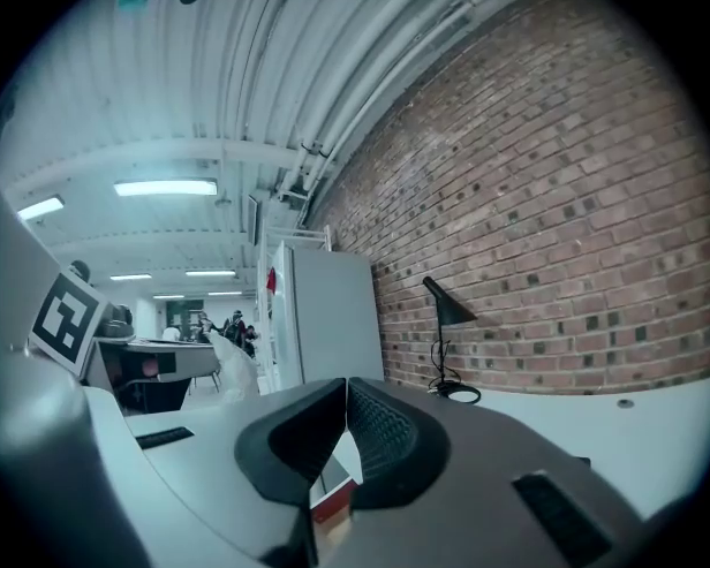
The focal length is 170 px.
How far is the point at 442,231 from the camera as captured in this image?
73.8cm

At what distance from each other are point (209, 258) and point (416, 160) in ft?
14.357

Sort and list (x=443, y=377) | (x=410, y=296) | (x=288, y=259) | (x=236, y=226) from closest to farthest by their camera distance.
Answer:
(x=443, y=377) → (x=288, y=259) → (x=410, y=296) → (x=236, y=226)

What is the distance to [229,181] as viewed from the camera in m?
1.642

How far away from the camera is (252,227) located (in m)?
2.223

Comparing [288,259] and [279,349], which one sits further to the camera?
[279,349]

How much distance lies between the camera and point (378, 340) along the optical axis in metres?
0.977

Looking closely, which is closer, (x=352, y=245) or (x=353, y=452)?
(x=353, y=452)

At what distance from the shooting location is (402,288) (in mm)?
938

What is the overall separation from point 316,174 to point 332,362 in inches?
61.71

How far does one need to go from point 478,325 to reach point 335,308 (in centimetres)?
65.4

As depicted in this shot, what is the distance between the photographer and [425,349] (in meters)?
0.796

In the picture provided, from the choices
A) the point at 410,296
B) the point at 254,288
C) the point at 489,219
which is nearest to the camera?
the point at 489,219

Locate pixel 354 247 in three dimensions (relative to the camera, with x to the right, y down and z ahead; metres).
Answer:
(-0.004, -0.287, 1.340)

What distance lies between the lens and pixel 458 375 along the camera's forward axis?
64.2 cm

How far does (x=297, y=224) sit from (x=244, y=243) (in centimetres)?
141.2

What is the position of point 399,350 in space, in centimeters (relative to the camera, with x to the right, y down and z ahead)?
(25.7, 38.3, 94.5)

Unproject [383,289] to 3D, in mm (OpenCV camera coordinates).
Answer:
(175, 36, 1071)

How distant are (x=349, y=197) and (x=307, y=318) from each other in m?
1.102

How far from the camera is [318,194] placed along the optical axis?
1970mm

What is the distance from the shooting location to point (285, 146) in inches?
56.86

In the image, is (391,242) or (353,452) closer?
(353,452)

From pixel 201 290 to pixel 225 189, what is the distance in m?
3.704
